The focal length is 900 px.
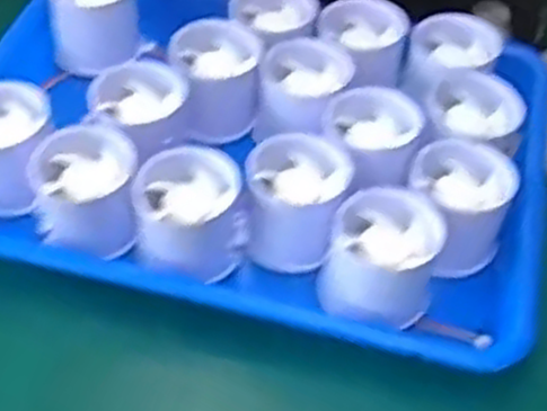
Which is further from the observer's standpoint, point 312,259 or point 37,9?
point 37,9

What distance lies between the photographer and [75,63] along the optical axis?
57.5 centimetres

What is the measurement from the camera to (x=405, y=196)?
45.4 centimetres

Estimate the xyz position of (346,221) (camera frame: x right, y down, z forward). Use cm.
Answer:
(3.7, 0.8, 45.1)

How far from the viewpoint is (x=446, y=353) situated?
1.398 feet

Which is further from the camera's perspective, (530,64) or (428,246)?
(530,64)

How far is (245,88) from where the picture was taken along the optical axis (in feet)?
1.683

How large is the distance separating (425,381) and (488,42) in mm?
221

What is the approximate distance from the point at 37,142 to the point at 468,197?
227 millimetres

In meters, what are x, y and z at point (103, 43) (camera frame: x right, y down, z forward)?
(-0.108, -0.103, 0.570)

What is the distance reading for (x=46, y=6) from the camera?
57.4cm

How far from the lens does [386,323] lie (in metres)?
0.447

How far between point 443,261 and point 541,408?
0.279ft

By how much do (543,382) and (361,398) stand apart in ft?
0.291

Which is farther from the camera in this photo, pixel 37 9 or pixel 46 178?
pixel 37 9

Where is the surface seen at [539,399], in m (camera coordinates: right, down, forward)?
(0.125, 0.091, 0.423)

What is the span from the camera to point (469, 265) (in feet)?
1.544

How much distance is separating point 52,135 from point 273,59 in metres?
0.138

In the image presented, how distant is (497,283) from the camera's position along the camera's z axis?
47.2cm

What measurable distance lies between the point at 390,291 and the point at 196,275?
0.334ft

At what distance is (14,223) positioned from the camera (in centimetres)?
49.0
